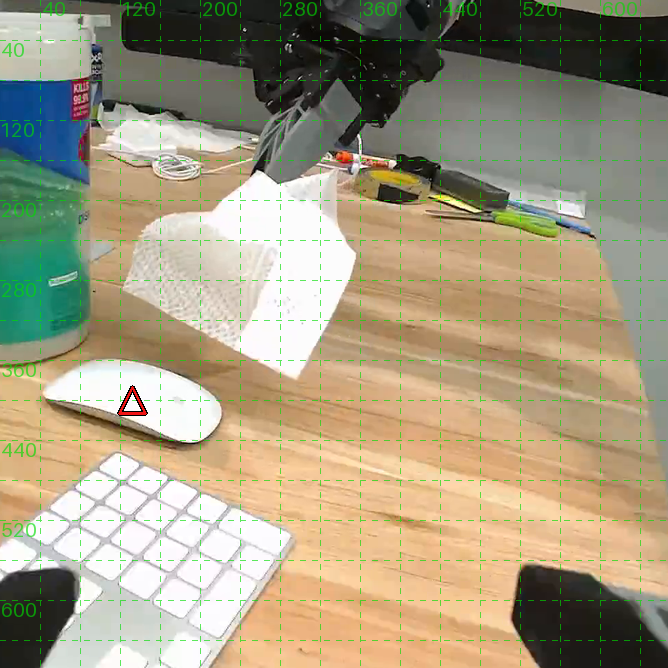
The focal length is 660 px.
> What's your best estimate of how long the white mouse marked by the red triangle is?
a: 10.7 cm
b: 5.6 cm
a: 10.7 cm
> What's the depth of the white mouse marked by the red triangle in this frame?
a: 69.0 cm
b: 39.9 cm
b: 39.9 cm
